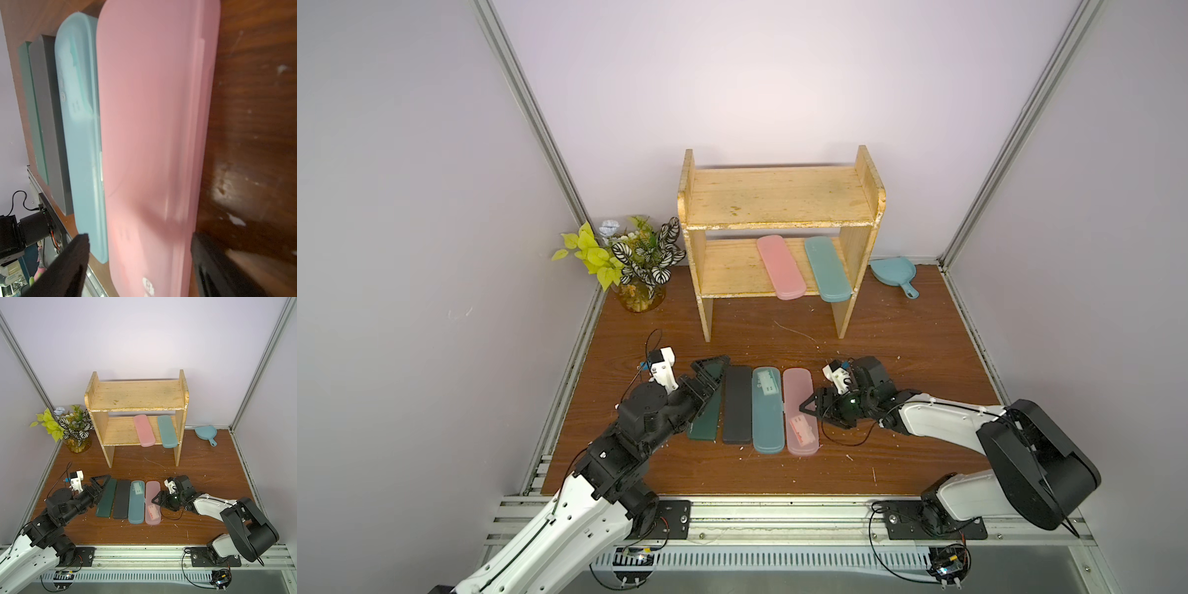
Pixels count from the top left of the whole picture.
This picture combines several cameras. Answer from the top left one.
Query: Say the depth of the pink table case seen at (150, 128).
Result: 3.5 inches.
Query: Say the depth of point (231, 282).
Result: 2.5 inches.
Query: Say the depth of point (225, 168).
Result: 3.2 inches.
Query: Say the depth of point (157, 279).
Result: 4.2 inches.
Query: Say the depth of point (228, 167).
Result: 3.2 inches.
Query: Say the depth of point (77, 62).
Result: 5.2 inches.
